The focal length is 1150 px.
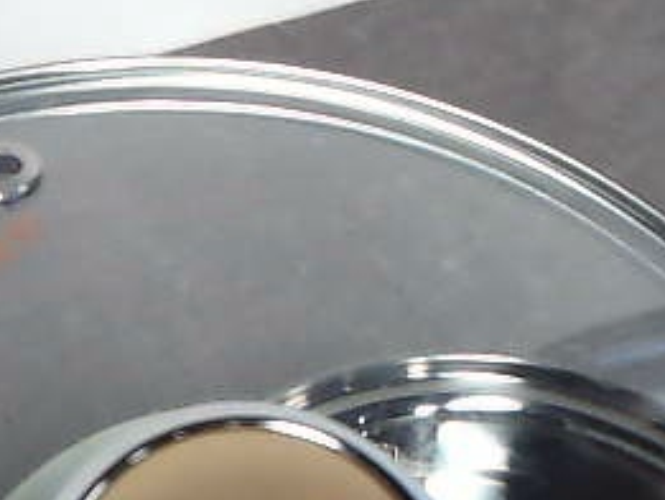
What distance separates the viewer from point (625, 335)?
0.616 ft

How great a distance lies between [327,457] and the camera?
0.388ft

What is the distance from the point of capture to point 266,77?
0.215m

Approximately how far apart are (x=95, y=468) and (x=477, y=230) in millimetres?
101

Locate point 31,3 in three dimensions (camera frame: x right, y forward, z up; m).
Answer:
(-0.201, 0.773, 0.164)

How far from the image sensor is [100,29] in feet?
2.641

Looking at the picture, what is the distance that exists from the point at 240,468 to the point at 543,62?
2.475 ft

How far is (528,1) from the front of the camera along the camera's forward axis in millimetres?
903

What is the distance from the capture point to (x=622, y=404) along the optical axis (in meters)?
0.179

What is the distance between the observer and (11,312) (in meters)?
0.187

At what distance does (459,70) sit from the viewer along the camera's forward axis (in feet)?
2.741

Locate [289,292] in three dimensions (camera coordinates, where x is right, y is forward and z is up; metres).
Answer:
(-0.007, 0.192, -0.007)

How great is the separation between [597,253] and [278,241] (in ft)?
0.176

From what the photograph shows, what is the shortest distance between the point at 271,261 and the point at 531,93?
64.2 cm

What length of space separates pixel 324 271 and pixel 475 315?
2.6cm

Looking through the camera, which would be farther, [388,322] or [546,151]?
[546,151]

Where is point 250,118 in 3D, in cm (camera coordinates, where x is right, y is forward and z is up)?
(-1.5, 21.2, 2.4)

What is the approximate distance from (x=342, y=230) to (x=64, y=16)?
2.082 feet

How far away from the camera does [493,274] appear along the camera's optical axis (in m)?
0.196
